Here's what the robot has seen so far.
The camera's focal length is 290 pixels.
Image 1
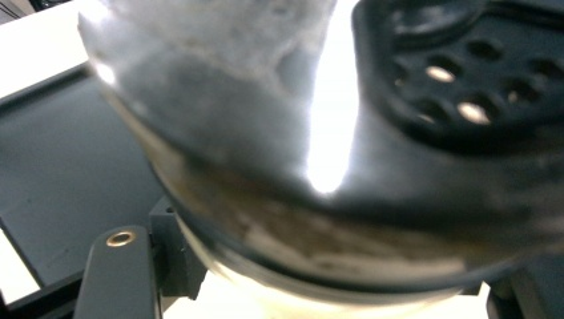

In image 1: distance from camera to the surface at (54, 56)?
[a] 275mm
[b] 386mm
[a] 275mm
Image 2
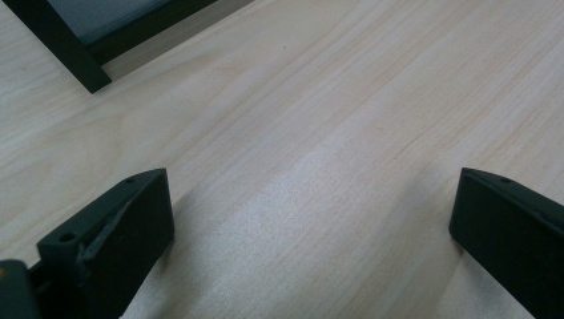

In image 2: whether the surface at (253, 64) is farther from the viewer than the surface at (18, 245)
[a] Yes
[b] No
[a] Yes
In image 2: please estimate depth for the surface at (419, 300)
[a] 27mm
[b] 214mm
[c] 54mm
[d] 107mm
[d] 107mm
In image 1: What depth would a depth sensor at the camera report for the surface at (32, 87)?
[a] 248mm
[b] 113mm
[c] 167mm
[a] 248mm
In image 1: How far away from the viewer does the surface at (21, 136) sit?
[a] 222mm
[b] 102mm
[a] 222mm
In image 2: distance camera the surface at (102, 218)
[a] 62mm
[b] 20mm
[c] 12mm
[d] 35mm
[a] 62mm
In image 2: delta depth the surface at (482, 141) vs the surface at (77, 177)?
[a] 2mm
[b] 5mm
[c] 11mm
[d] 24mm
[d] 24mm
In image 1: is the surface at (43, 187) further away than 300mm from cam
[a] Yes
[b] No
[b] No
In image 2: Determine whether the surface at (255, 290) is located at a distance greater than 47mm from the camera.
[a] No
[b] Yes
[b] Yes
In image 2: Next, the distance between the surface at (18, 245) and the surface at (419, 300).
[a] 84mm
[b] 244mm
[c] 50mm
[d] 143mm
[d] 143mm
